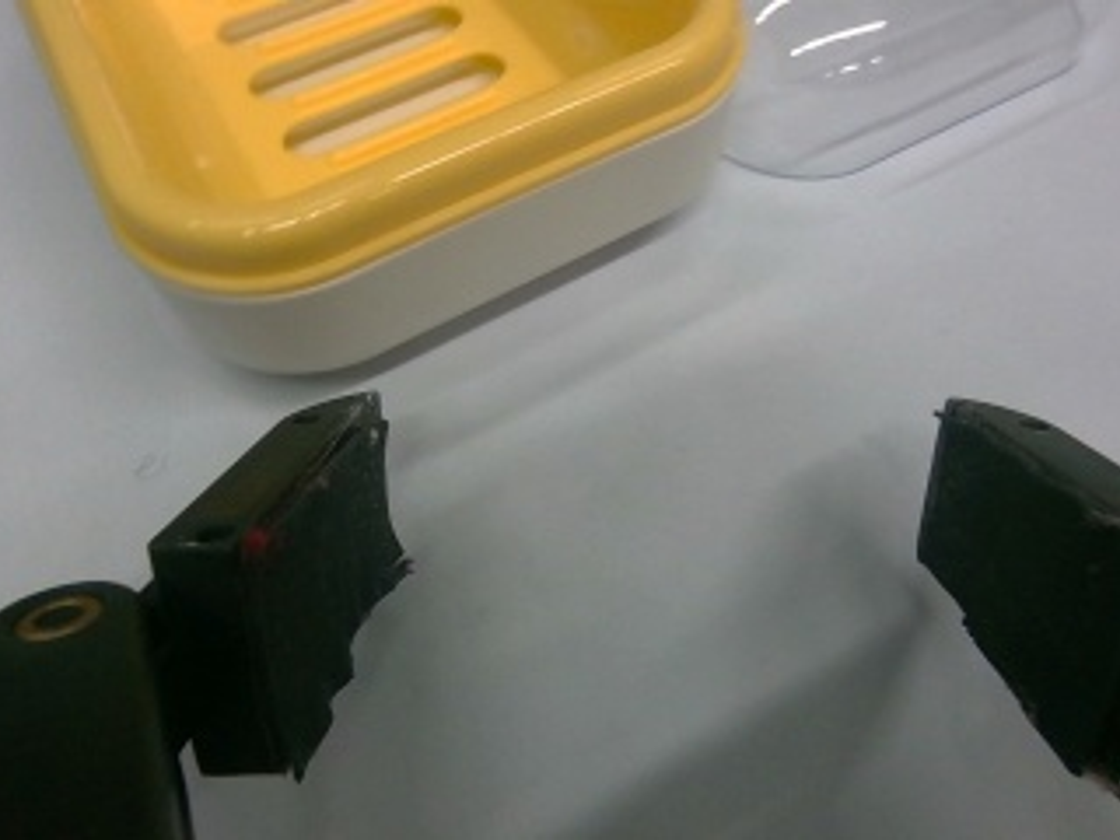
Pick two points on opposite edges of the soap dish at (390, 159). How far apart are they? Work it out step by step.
Real span ≈ 8.5 cm
Edge pixels: (96, 187), (701, 187)
Span in pixels = 701 - 96 = 605 px
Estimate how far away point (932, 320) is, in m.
0.128
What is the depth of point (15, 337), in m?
0.129
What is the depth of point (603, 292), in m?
0.131
